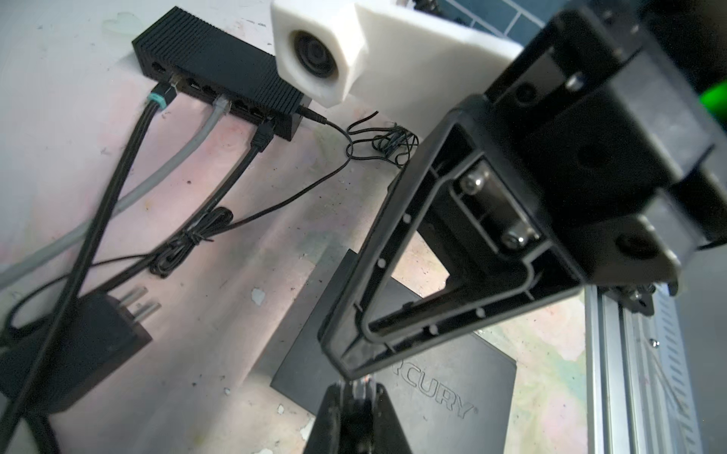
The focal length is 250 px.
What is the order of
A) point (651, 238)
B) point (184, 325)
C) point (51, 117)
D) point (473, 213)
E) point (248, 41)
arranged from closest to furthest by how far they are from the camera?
point (651, 238), point (473, 213), point (184, 325), point (51, 117), point (248, 41)

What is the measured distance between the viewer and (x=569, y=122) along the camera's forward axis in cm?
6.4

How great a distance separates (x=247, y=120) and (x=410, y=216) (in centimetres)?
23.4

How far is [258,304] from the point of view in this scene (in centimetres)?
19.2

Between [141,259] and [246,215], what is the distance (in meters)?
0.076

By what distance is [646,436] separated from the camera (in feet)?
0.801

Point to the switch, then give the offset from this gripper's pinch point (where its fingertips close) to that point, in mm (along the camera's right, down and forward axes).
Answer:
(220, 75), offset (-119, -194, 134)

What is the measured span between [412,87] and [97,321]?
0.638 ft

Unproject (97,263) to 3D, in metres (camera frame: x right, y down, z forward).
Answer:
(-0.172, 0.011, 0.170)

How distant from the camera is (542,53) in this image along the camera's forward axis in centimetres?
6.7

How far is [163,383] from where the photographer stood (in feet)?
0.518

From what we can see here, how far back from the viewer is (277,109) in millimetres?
230

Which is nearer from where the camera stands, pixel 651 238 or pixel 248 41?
pixel 651 238

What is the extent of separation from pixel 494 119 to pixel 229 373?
0.195 metres

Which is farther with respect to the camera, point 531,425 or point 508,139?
point 531,425

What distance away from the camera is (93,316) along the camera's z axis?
14.0 centimetres

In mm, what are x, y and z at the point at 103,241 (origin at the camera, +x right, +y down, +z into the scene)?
(-174, -3, 177)

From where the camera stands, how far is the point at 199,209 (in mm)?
196
